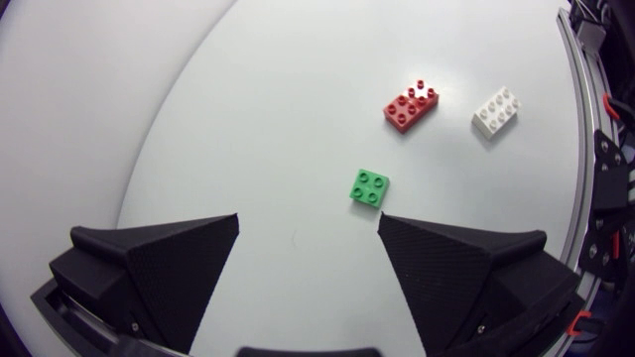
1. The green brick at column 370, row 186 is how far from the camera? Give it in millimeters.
215 millimeters
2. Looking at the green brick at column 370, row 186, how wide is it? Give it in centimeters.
3.3 centimeters
